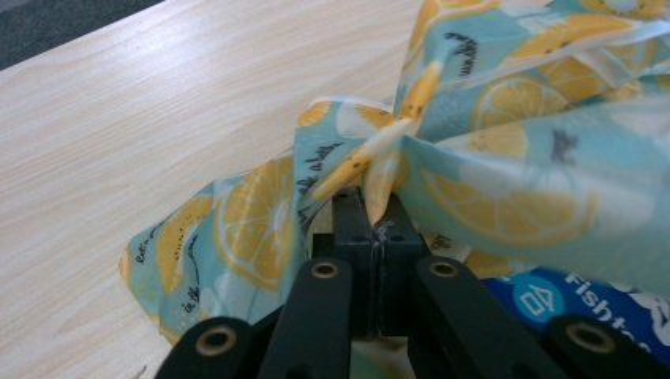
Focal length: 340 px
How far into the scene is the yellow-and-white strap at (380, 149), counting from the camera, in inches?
3.8
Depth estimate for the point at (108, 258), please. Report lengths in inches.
6.8
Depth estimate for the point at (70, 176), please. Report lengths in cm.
18.8
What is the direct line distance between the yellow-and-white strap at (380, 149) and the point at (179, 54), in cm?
18.4
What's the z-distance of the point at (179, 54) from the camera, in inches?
8.6
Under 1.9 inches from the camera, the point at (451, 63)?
No
